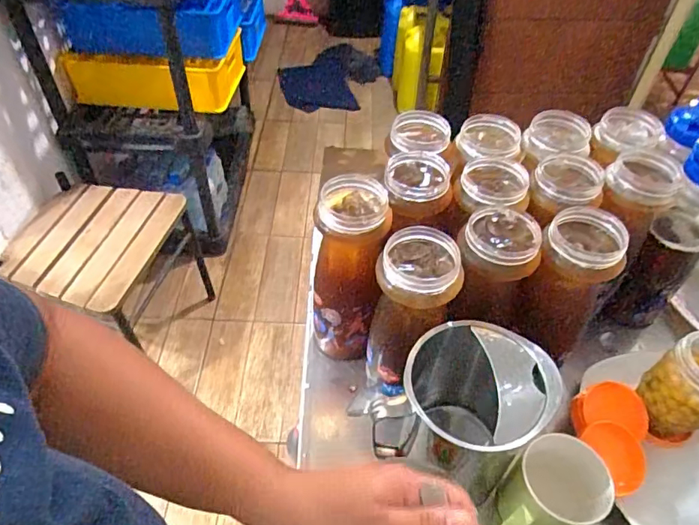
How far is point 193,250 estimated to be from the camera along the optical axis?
172.9 centimetres

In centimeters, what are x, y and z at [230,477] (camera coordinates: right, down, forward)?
(-7.5, 13.5, 31.5)

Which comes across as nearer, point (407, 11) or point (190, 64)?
point (190, 64)

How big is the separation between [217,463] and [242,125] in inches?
83.95

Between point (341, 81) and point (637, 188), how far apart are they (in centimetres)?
235.6

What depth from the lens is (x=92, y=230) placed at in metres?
1.320

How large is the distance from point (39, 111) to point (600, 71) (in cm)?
241.9

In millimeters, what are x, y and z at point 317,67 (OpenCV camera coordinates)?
(-174, -1068, 2744)

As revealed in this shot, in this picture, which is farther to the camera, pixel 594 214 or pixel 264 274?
pixel 264 274

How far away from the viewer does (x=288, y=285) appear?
1692 mm

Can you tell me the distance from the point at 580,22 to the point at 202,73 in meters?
1.701

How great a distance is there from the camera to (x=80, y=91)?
152.4cm

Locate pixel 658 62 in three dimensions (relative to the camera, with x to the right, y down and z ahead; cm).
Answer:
(147.6, -95.6, 240.0)

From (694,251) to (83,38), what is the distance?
1559 millimetres

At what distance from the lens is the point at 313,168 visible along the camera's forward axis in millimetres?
2324

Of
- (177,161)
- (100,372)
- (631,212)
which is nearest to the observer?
(100,372)

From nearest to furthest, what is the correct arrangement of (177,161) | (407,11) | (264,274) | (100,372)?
(100,372)
(177,161)
(264,274)
(407,11)

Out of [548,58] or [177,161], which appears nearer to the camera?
[177,161]

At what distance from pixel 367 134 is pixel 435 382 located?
2145mm

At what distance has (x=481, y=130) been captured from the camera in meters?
0.623

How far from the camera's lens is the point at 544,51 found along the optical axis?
94.09 inches

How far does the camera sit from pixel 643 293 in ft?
2.179

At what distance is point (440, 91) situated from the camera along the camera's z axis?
245.3 cm
